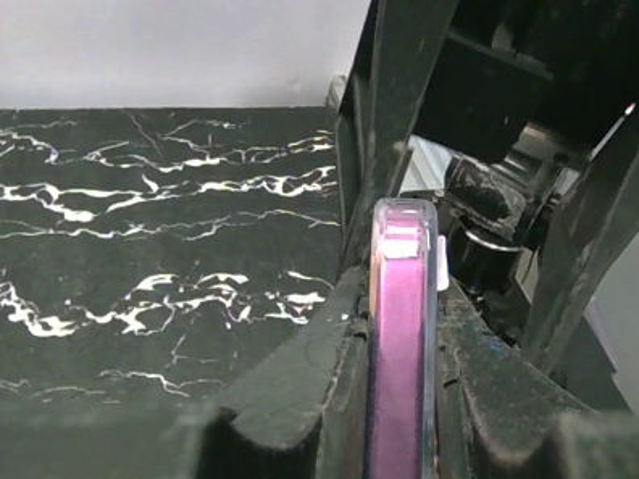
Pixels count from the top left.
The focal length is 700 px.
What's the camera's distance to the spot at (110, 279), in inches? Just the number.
20.9
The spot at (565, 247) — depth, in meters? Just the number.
0.202
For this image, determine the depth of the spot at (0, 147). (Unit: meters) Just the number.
0.612
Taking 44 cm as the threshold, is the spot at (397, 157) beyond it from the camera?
No.
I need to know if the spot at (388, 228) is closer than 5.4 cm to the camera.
No.
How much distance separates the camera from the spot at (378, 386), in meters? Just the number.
0.105
